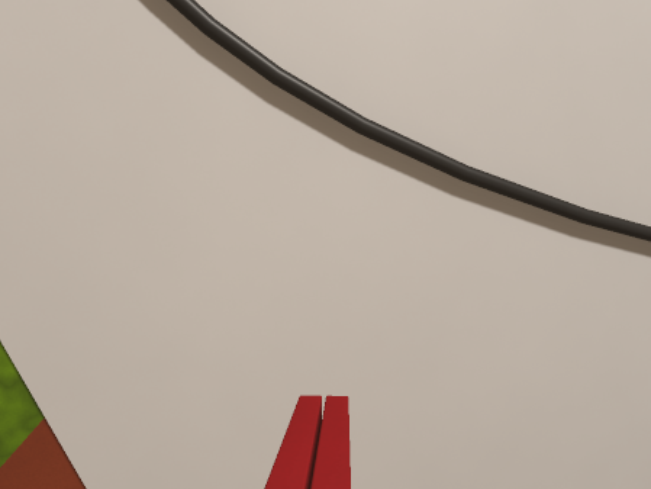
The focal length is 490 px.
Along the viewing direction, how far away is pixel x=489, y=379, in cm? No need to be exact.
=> 18 cm.
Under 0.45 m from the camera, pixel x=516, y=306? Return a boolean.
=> True
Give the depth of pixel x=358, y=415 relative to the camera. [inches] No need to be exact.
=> 7 in.
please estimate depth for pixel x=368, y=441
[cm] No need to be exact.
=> 18 cm.
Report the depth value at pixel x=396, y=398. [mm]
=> 177 mm.
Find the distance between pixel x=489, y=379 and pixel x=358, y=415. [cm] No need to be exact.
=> 5 cm.
